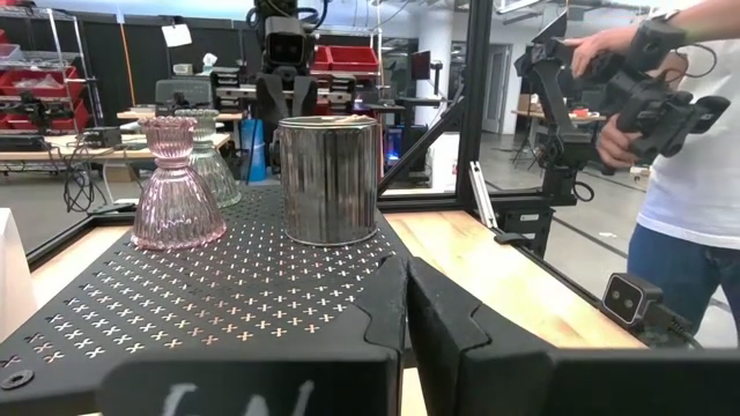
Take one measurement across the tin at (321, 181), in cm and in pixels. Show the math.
Actual size ≈ 7.2 cm
Edge pixels: (281, 182), (376, 180)
Apparent size = √((376 − 281)² + (182 − 180)²) = 95 px
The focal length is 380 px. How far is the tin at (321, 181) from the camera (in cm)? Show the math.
Distance from the camera = focal length × actual size ÷ apparent size = 380 × 7.2 ÷ 95 = 28.8 cm
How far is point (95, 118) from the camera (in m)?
4.287
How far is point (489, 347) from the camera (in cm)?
5.8
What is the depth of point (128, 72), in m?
4.385
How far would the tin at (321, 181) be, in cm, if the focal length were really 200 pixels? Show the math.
Distance from the camera = focal length × actual size ÷ apparent size = 200 × 7.2 ÷ 95 = 15.2 cm
